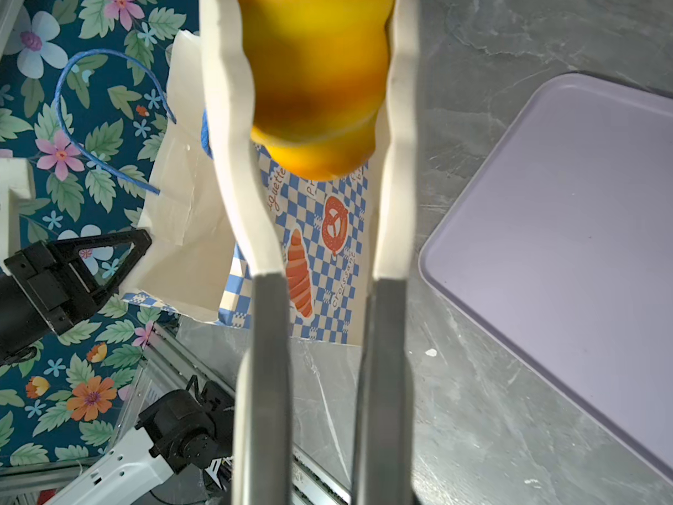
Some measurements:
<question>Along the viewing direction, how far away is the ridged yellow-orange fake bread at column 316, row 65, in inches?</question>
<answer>3.5 inches</answer>
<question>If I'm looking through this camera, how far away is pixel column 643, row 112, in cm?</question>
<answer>39.8 centimetres</answer>
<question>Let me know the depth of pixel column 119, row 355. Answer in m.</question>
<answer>0.725 metres</answer>
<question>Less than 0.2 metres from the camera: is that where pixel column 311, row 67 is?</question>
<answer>yes</answer>
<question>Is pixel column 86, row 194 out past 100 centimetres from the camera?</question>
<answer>no</answer>
